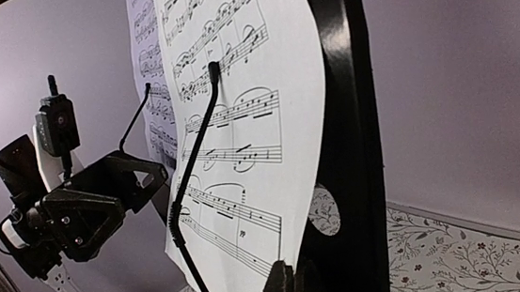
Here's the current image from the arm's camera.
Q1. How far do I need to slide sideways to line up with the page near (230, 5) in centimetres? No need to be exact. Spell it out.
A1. three centimetres left

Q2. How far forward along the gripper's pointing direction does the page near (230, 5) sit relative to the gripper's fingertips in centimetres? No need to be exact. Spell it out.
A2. nine centimetres

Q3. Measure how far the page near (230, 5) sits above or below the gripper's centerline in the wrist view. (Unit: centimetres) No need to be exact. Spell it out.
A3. seven centimetres up

